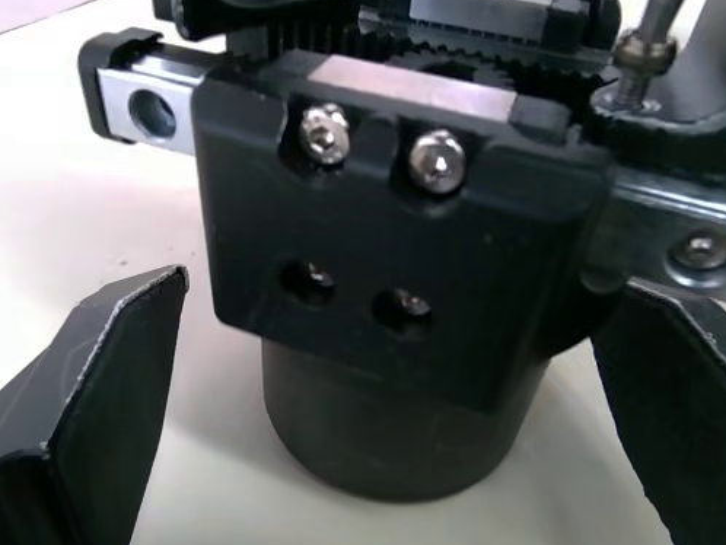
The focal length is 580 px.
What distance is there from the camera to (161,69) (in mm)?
65

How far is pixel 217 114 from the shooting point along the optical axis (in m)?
0.055

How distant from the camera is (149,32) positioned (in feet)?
0.225

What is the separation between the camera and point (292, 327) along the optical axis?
6.5cm

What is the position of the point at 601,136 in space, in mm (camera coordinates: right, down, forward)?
(24, -14, 58)

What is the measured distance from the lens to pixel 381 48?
7.3cm

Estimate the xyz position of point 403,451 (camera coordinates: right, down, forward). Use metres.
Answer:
(0.006, 0.027, 0.087)

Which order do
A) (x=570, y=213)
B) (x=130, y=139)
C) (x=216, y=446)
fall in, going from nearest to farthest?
(x=570, y=213), (x=130, y=139), (x=216, y=446)

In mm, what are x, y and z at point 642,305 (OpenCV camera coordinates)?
(39, 5, 82)

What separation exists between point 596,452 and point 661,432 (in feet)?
0.101

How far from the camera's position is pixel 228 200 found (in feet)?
0.194

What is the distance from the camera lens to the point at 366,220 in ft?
0.185

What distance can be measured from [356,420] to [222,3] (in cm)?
5.8

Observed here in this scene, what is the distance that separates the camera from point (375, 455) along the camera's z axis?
0.088 metres

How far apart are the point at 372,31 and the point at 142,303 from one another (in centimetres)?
4.8

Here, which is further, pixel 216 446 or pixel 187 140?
pixel 216 446

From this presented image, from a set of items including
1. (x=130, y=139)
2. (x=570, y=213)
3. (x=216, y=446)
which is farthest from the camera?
(x=216, y=446)

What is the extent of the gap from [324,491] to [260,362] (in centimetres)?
3.0

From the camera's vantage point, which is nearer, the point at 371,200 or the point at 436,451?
the point at 371,200

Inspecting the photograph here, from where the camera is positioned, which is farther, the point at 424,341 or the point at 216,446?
the point at 216,446

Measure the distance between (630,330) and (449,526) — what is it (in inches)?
1.68

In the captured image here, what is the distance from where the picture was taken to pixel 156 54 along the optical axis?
67mm

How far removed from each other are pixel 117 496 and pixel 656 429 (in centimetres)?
7.0
